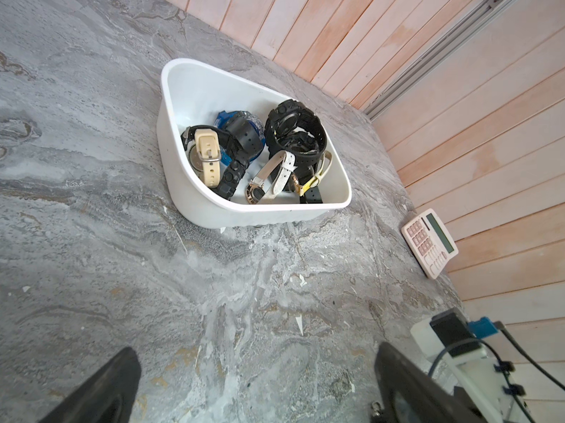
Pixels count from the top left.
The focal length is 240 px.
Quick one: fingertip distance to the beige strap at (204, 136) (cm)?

approx. 17.6 cm

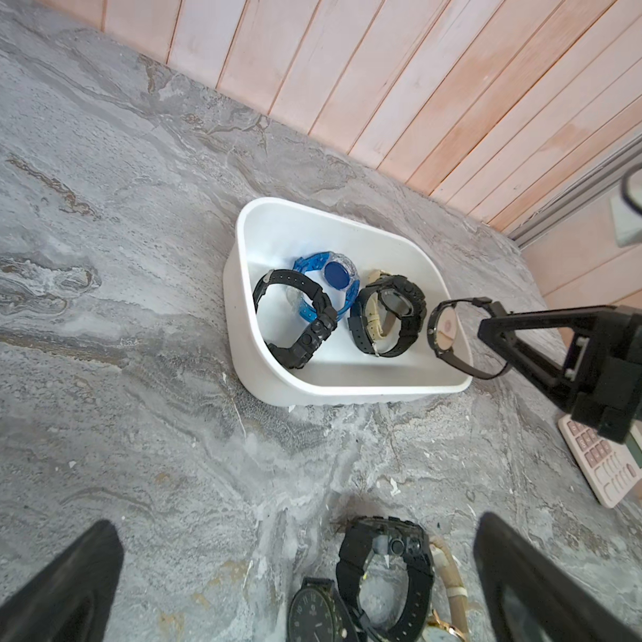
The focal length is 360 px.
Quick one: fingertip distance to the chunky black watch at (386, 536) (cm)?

approx. 17.5 cm

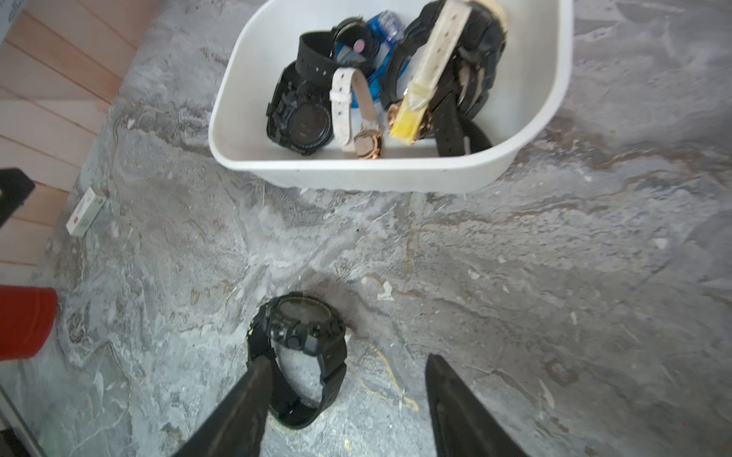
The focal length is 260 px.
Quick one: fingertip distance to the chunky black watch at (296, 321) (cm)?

approx. 7.9 cm

